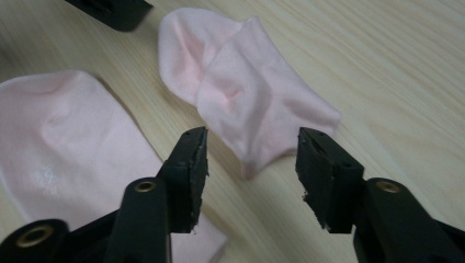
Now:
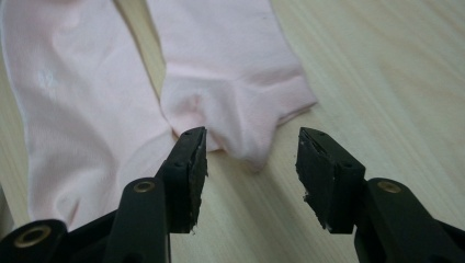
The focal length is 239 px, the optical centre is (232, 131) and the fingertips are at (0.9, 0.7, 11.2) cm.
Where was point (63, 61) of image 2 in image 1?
[58, 154]
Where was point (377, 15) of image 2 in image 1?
[356, 78]
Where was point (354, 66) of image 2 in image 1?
[346, 127]
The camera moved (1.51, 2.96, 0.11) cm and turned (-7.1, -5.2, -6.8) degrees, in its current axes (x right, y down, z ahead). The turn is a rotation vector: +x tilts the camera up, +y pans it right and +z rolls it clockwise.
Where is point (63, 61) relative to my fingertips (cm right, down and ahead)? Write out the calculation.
Same point in image 1: (58, 154)
Lens distortion: small
Corrected for the turn = (58, 154) rotated by (7.1, 5.2, 6.8) degrees = (89, 106)
Shift in y = 106 − 61 = 45 px
Pixels from centre = 106 − 131 = -25 px
Depth = (focal length × move down − pixels from centre × move ahead) ÷ shift = (239 × 2.96 − (-25) × 0.11) ÷ 45 = (707.44 − (-2.75)) ÷ 45 = 710.19 ÷ 45 = 15.8 cm
Right of the camera = (x − centre x) × depth ÷ focal length = (63 − 232) × 15.8 ÷ 239 = -11.2 cm
Down from the camera = (y − centre y) × depth ÷ focal length = (61 − 131) × 15.8 ÷ 239 = -4.6 cm
From the fingertips = (right, down, depth) − fingertips = (-11.2, -4.6, 15.8) − (0.9, 0.7, 11.2) = (-12.1, -5.3, 4.6) cm
Is that point where the fingertips would close? no
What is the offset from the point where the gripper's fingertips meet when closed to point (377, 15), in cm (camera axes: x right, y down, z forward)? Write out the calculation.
Same point in image 1: (356, 78)
Lens distortion: small
Corrected for the turn = (356, 78) rotated by (7.1, 5.2, 6.8) degrees = (398, 60)
Shift in y = 60 − 15 = 45 px
Pixels from centre = 60 − 131 = -71 px
Depth = (focal length × move down − pixels from centre × move ahead) ÷ shift = (239 × 2.96 − (-71) × 0.11) ÷ 45 = (707.44 − (-7.81)) ÷ 45 = 715.25 ÷ 45 = 15.9 cm
Right of the camera ≈ 9.8 cm
Down from the camera ≈ -7.8 cm
From the fingertips = (right, down, depth) − fingertips = (9.8, -7.8, 15.9) − (0.9, 0.7, 11.2) = (8.9, -8.5, 4.7) cm
Is that point where the fingertips would close? no
